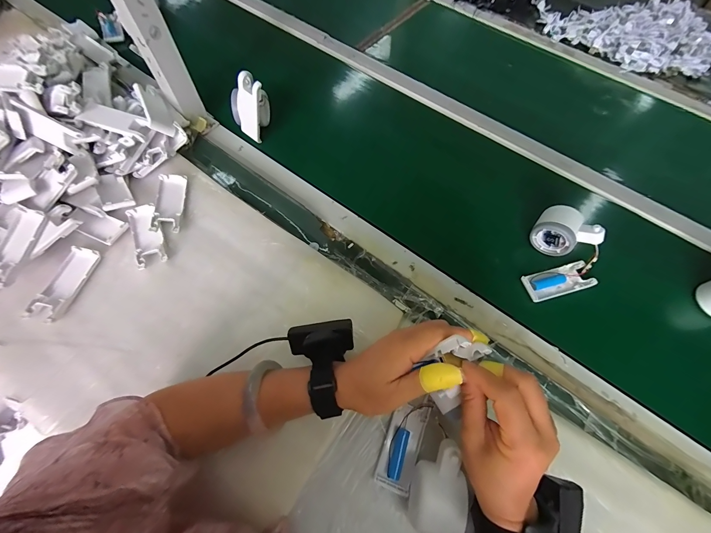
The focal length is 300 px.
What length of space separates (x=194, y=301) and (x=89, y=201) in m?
0.233

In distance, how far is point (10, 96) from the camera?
41.2cm

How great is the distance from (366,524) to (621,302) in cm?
56.3

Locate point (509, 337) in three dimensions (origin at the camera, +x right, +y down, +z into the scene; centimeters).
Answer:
(20.3, 9.3, 39.9)

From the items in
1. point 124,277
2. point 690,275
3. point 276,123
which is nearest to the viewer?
point 124,277

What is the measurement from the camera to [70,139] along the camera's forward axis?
0.426 m

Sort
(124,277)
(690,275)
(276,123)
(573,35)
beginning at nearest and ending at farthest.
(124,277)
(690,275)
(276,123)
(573,35)

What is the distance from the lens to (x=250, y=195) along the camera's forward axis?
1.597ft

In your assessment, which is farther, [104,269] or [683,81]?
[683,81]

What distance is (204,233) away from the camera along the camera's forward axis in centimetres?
44.2

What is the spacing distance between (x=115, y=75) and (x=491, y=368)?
0.808 metres

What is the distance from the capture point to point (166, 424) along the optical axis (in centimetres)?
27.4

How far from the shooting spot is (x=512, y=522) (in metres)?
0.239

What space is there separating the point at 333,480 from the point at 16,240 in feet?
1.585

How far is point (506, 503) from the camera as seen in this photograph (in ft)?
0.780

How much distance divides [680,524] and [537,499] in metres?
0.189

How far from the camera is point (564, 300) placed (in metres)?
0.612

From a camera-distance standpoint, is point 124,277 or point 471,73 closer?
point 124,277

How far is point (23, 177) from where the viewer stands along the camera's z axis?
398mm

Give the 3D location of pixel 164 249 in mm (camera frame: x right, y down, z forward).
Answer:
(-269, -24, 426)

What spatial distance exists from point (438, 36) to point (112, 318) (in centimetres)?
86.5

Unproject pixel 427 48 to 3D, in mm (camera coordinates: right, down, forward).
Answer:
(175, -530, 736)

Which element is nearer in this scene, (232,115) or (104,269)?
(104,269)
